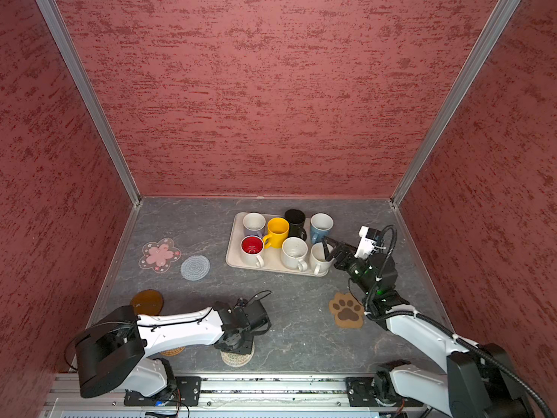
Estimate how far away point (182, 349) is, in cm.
82.9
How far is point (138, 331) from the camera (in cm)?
45.4
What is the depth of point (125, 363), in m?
0.425
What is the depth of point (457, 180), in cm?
90.7
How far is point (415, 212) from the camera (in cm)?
113.8
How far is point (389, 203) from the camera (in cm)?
125.4
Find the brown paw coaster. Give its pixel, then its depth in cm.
(347, 310), 89.8 cm
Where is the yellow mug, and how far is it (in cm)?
(278, 227), 105.6 cm
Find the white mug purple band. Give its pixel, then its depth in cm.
(253, 223), 109.5 cm
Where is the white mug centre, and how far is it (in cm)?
(294, 251), 102.6 cm
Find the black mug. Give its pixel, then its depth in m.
(295, 217), 1.054 m
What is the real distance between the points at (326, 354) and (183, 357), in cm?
43.2
